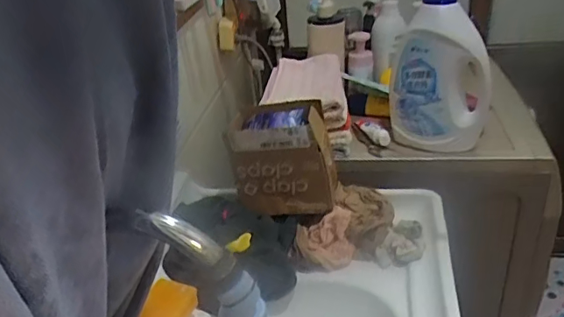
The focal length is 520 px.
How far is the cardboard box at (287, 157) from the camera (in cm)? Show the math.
Edge pixels: (280, 103), (280, 215)
True size ≈ 18.6 cm
Size in the image = 215 − 103 = 112 px
Distance = focal length × true size ÷ size in the image = 520 × 18.6 ÷ 112 = 86.4 cm
